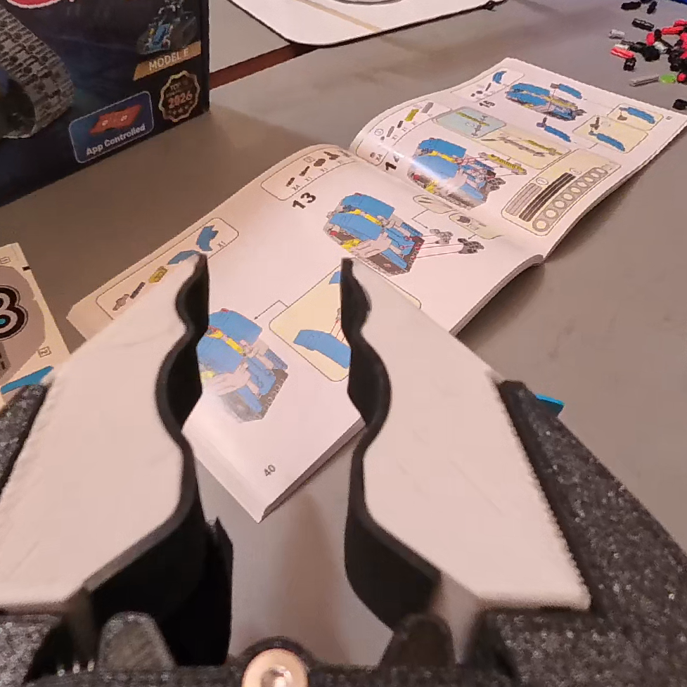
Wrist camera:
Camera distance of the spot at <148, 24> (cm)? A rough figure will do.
28 cm
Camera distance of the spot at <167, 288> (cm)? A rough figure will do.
12 cm
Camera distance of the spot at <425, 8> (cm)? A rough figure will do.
47 cm
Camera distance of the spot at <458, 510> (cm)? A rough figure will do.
8 cm
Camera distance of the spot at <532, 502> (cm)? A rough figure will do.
8 cm
